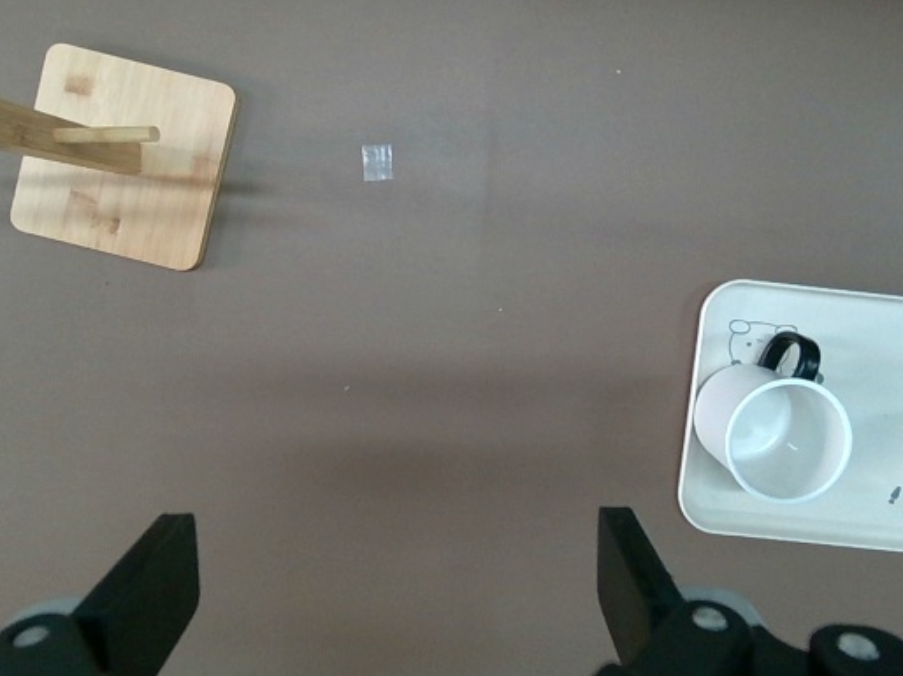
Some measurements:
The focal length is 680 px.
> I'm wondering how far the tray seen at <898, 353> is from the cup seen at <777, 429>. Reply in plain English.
The distance separating the cup seen at <777, 429> and the tray seen at <898, 353> is roughly 0.123 m.
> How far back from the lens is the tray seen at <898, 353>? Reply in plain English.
The tray seen at <898, 353> appears at a camera distance of 0.580 m.
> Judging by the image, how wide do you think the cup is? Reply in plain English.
Width-wise, the cup comes in at 0.094 m.
